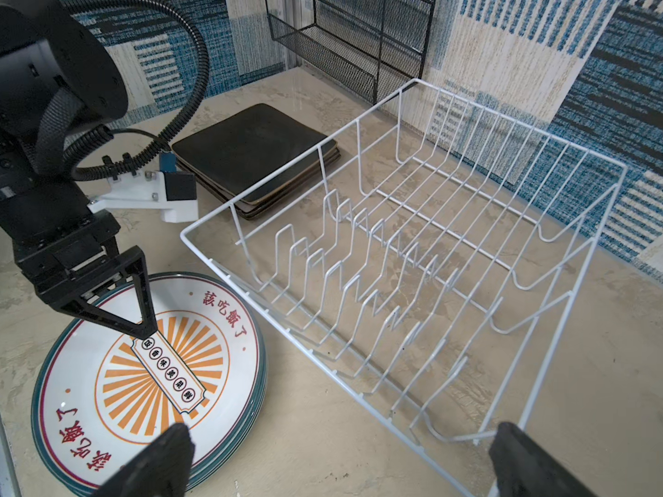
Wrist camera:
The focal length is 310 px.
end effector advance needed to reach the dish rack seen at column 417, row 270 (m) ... 0.327
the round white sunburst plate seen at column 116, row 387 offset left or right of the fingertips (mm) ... left: 221
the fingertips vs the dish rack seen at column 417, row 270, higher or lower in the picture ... lower
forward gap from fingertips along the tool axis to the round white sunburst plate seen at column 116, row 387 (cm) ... 16.4
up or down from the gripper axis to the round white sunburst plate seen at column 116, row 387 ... down
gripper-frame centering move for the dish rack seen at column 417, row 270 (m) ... right: 0.109, then down: 0.113
